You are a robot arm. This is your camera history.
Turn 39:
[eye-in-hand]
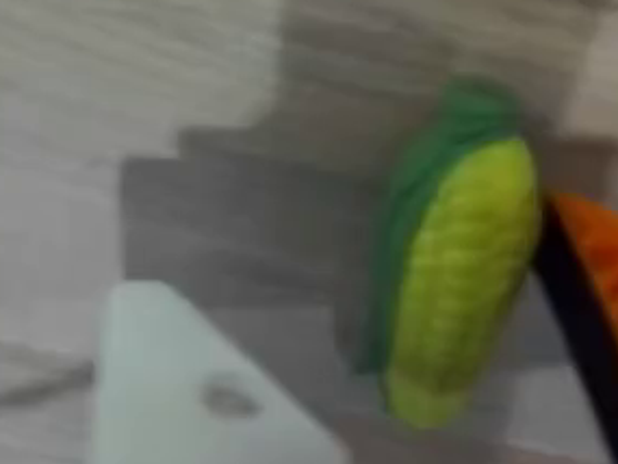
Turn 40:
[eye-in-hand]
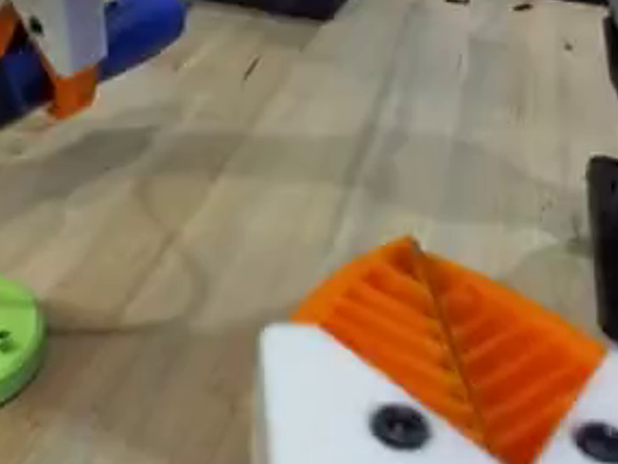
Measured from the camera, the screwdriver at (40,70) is 442mm away.
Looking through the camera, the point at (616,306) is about 451mm away.
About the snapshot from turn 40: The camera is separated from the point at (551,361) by 139mm.
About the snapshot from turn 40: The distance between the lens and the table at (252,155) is 566mm.
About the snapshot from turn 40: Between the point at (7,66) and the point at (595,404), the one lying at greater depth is the point at (7,66).
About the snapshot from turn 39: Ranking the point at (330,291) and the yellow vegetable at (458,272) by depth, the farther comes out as the point at (330,291).
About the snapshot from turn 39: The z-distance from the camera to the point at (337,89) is 186mm.
